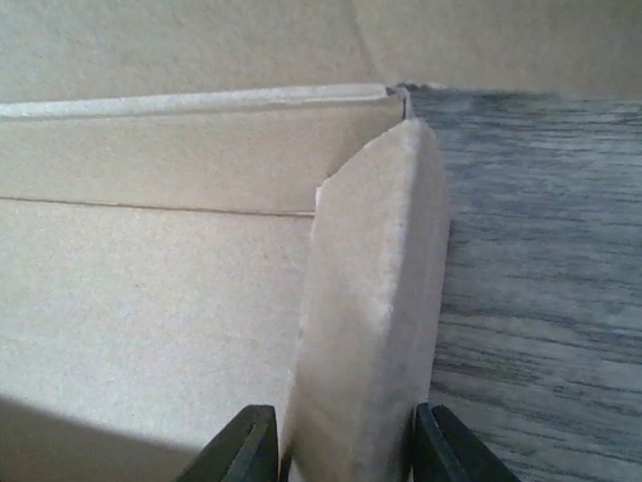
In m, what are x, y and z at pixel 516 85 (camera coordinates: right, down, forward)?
(0.048, -0.038, 0.120)

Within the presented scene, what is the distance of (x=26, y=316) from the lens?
0.157 m

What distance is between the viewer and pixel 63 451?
14.2cm

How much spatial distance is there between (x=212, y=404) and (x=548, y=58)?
0.119 meters

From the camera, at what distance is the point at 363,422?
7.7 centimetres

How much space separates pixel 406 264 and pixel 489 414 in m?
0.045

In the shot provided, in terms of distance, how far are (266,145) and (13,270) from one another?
10.8 cm

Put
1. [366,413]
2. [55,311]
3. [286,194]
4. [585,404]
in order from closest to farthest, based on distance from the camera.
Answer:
[366,413], [585,404], [286,194], [55,311]

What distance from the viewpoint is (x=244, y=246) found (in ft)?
0.447

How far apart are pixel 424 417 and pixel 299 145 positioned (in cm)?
5.9

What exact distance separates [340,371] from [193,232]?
74mm

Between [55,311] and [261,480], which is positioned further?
[55,311]

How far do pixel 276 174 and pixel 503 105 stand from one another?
0.058 m

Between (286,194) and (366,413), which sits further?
(286,194)

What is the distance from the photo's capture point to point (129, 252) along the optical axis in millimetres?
149

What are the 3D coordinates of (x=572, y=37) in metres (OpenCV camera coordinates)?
(0.056, -0.045, 0.110)

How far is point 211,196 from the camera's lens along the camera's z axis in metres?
0.134

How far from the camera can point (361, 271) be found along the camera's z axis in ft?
0.293

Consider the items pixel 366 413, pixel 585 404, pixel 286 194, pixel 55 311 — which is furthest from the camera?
pixel 55 311

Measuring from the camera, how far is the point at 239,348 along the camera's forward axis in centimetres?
13.2

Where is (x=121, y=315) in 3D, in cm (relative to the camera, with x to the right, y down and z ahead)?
(-5.8, 2.2, 14.6)

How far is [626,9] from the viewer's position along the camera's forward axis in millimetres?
104

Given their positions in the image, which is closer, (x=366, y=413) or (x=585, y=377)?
(x=366, y=413)
